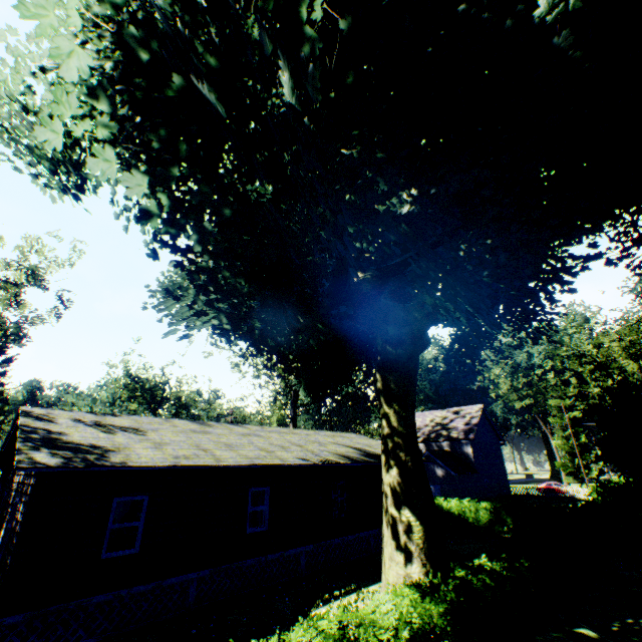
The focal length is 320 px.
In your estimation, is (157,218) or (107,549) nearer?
(157,218)

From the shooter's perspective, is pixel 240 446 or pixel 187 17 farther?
pixel 240 446

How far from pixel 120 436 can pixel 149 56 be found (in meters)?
12.0

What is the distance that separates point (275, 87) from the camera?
6258mm

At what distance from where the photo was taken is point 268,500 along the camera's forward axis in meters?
13.8

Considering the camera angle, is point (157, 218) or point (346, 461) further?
point (346, 461)

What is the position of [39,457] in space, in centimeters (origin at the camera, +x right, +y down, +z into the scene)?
(-762, 371, 870)

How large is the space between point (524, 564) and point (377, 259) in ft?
45.1

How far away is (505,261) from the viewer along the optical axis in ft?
22.7

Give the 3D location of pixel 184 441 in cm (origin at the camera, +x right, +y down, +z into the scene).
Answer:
(-564, 497, 1321)

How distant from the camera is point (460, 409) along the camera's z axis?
143 feet

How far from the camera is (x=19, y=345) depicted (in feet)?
66.0

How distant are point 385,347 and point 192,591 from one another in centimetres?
1078

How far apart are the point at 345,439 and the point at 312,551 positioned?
8.33 m

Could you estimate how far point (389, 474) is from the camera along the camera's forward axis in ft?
35.7

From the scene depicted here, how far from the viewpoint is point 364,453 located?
19094mm

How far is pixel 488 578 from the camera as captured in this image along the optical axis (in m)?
8.23

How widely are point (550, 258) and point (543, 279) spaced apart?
5046 millimetres

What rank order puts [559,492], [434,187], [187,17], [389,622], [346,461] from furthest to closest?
[559,492], [346,461], [434,187], [389,622], [187,17]

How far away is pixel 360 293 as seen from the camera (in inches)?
362

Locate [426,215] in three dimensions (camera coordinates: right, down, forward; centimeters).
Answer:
(247, -247, 750)

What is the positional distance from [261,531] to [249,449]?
3.19m

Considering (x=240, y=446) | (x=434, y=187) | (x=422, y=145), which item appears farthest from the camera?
(x=240, y=446)
